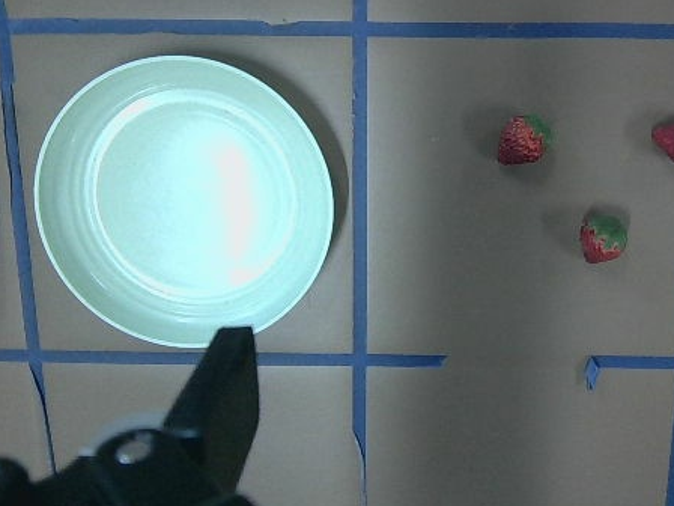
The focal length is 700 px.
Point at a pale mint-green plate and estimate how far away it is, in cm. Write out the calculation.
Pixel: (184, 192)
Edges: (43, 238), (323, 160)
Span in the image = √((323 − 43)² + (238 − 160)²) = 291 px
Real span ≈ 19.7 cm
Depth = focal length × real span / span in the image = 700 × 19.7 / 291 = 47.4 cm
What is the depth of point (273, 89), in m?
0.473
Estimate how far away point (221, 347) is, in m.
0.131
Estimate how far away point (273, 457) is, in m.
0.530
